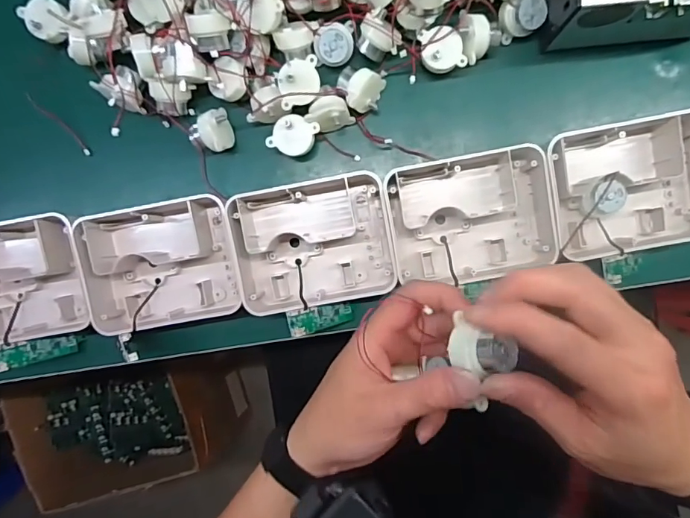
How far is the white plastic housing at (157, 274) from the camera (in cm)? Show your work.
Edges: (84, 280), (233, 252)
True size ~ 12.8 cm
Size in the image = sqrt((233 - 84)**2 + (280 - 252)**2) = 152 px
Focal length ~ 470 px
Distance from the camera = focal length * true size / size in the image = 470 * 12.8 / 152 = 39.6 cm
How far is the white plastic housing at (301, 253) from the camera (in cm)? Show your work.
Edges: (236, 259), (388, 230)
True size ~ 13.0 cm
Size in the image = sqrt((388 - 236)**2 + (259 - 230)**2) = 155 px
Distance from the camera = focal length * true size / size in the image = 470 * 13.0 / 155 = 39.4 cm
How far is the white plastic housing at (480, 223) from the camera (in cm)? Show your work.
Edges: (392, 235), (552, 206)
True size ~ 13.4 cm
Size in the image = sqrt((552 - 392)**2 + (235 - 206)**2) = 163 px
Distance from the camera = focal length * true size / size in the image = 470 * 13.4 / 163 = 38.6 cm
